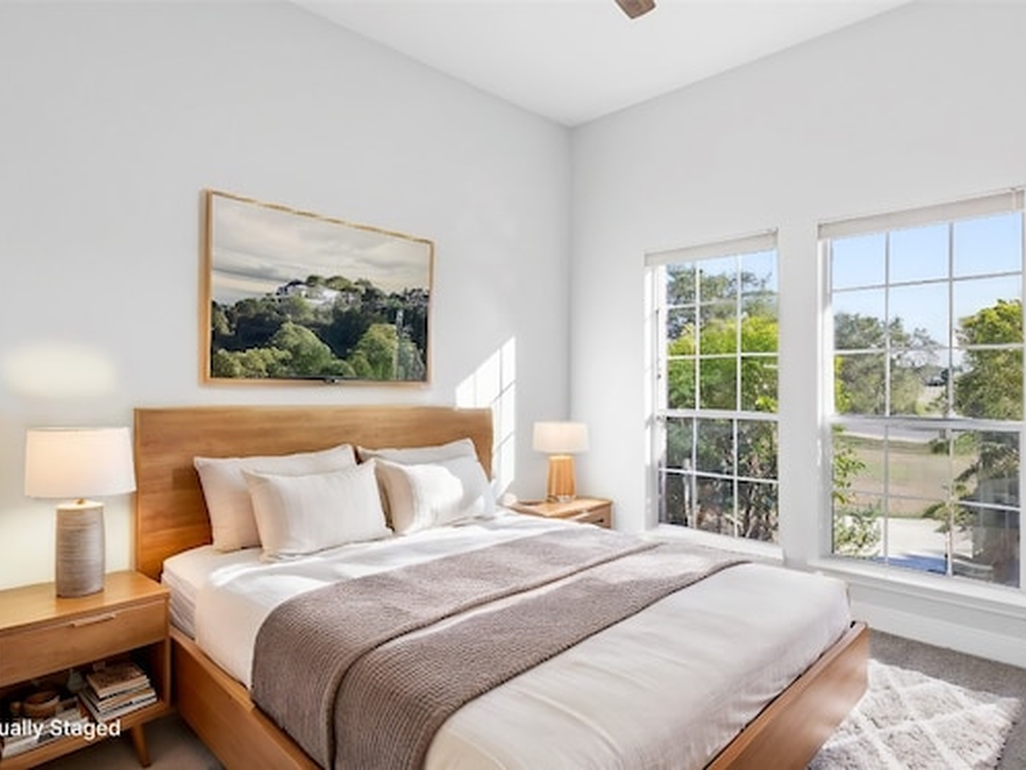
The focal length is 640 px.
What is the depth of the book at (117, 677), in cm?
228.6
